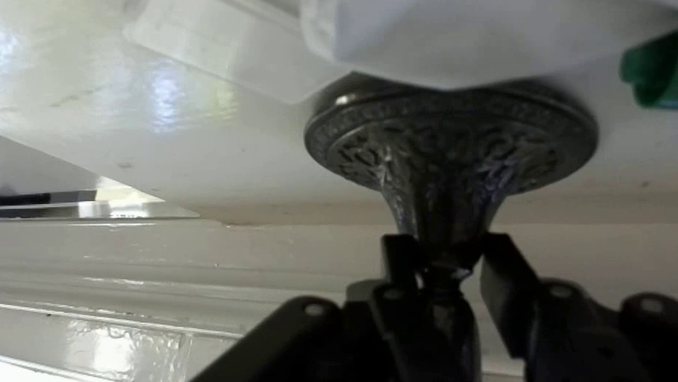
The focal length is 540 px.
Could you check which is nearer to the camera, the surface at 152,110 or the goblet located at 441,171?
the goblet located at 441,171
What's the distance from my viewpoint to the surface at 641,313?
0.116 metres
What is the distance between the camera and the surface at 248,96?
0.177 metres
